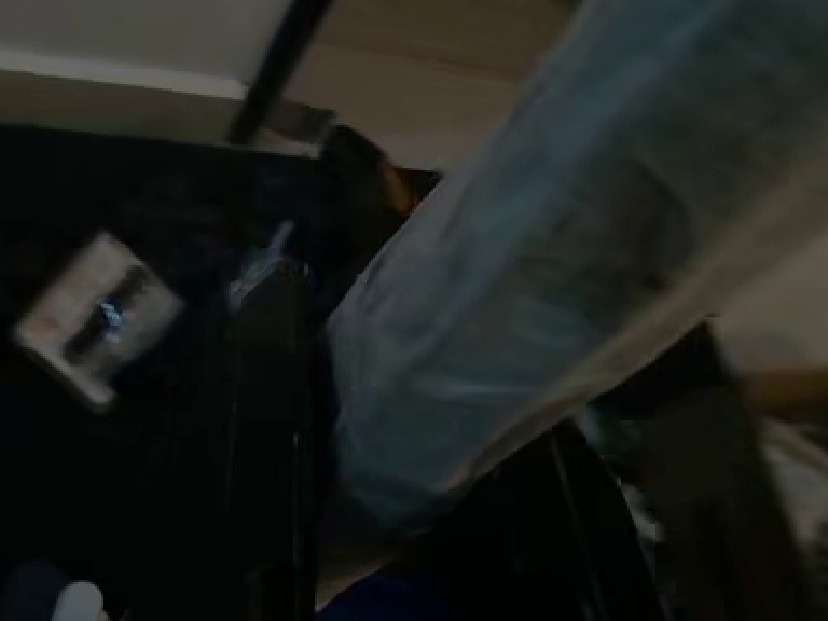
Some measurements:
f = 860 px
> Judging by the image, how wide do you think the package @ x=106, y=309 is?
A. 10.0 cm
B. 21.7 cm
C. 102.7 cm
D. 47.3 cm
A
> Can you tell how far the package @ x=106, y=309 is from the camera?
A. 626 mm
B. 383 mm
A
